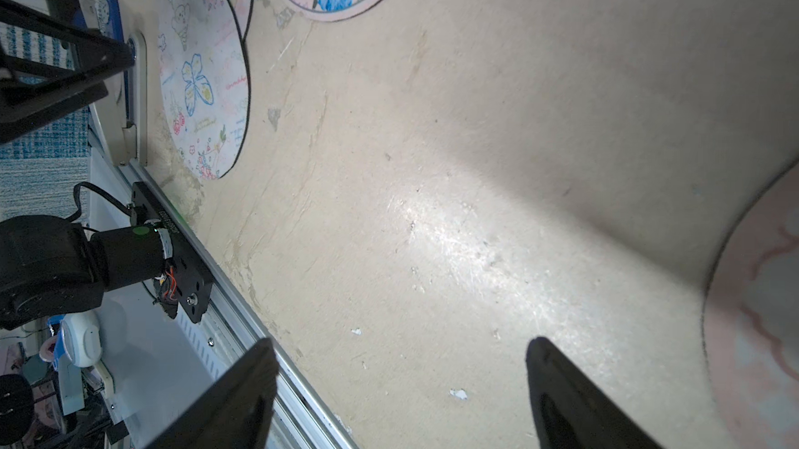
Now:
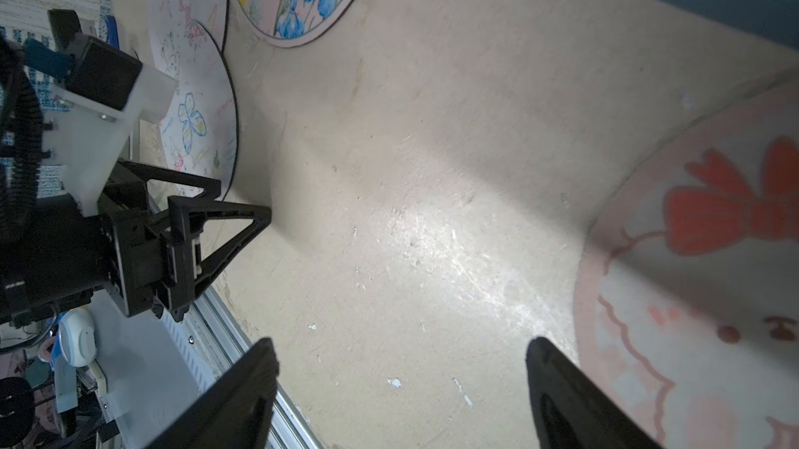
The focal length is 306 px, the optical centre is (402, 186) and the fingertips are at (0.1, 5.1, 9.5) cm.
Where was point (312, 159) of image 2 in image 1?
[359, 147]
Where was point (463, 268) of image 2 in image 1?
[553, 270]
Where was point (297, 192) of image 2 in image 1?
[339, 184]
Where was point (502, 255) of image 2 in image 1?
[606, 255]
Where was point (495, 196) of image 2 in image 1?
[600, 188]
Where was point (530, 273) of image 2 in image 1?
[643, 276]
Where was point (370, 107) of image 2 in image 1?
[435, 87]
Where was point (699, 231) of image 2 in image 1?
out of view
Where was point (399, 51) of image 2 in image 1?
[475, 20]
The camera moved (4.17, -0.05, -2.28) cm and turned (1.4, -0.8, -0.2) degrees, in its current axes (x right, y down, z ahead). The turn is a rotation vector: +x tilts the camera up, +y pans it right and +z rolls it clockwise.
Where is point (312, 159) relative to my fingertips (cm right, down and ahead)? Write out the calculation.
Match in image 1: (359, 147)
Lens distortion: small
Corrected for the turn = (359, 147) rotated by (-1.4, 0.8, 0.2) degrees = (364, 155)
Shift in x = 364 - 312 = 52 px
Pixels from centre = 364 - 402 = -38 px
Depth = (focal length × move right - pixels from centre × move ahead) / shift = (306 × 4.17 - (-38) × (-2.28)) / 52 = (1276.02 - 86.64) / 52 = 1189.38 / 52 = 22.9 cm
Right of the camera = (x - centre x) × depth / focal length = (312 - 402) × 22.9 / 306 = -6.7 cm
Down from the camera = (y - centre y) × depth / focal length = (159 - 186) × 22.9 / 306 = -2.0 cm
From the fingertips = (right, down, depth) - fingertips = (-6.7, -2.0, 22.9) - (0.1, 5.1, 9.5) = (-6.8, -7.1, 13.4) cm
Between the fingers? no
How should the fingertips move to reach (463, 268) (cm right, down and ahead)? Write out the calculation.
Match in image 1: (553, 270)
Lens distortion: small
Corrected for the turn = (553, 270) rotated by (-1.4, 0.8, 0.2) degrees = (559, 279)
Shift in x = 559 - 463 = 96 px
Pixels from centre = 559 - 402 = 157 px
Depth = (focal length × move right - pixels from centre × move ahead) / shift = (306 × 4.17 - 157 × (-2.28)) / 96 = (1276.02 - (-357.96)) / 96 = 1633.98 / 96 = 17.0 cm
Right of the camera ≈ 3.4 cm
Down from the camera ≈ 4.3 cm
From the fingertips = (right, down, depth) - fingertips = (3.4, 4.3, 17.0) - (0.1, 5.1, 9.5) = (3.3, -0.8, 7.5) cm
Between the fingers? no
